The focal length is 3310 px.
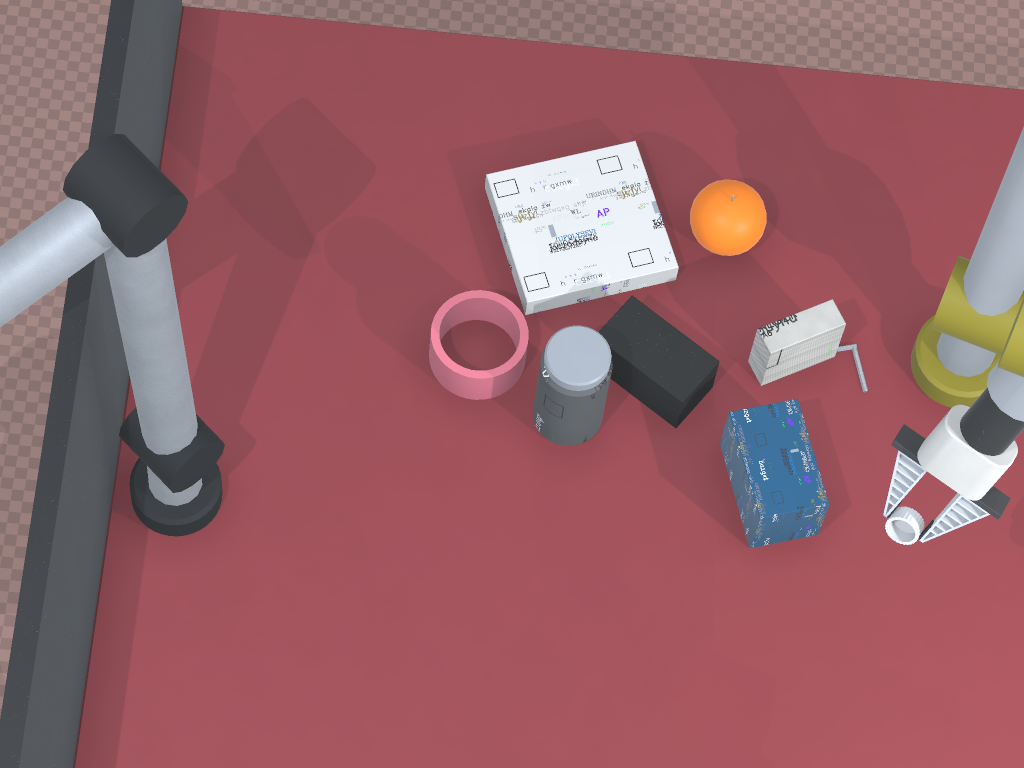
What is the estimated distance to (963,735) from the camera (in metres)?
3.02

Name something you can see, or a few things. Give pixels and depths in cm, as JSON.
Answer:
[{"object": "box", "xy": [774, 473], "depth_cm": 303.3}, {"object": "hex key", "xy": [857, 363], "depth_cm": 316.2}]

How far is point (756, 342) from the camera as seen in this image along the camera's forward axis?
311.3 cm

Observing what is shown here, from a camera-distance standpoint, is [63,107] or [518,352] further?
[63,107]

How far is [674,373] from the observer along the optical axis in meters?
3.08

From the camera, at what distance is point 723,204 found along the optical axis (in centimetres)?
315.5

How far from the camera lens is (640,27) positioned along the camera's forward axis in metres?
4.23

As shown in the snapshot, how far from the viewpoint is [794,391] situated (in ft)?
10.34

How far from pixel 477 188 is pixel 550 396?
0.949 ft

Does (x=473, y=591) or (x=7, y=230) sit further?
(x=7, y=230)

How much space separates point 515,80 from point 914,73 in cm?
108.4

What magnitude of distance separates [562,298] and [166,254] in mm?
653

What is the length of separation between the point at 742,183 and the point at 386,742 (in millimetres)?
645

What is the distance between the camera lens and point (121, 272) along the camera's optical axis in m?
2.57

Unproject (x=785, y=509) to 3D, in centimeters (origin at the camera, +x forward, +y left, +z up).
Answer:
(301.8, -25.0, -11.4)

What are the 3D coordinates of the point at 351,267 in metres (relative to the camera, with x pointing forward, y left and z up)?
(3.179, 0.154, 0.112)

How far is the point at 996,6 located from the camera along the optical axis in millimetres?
4277
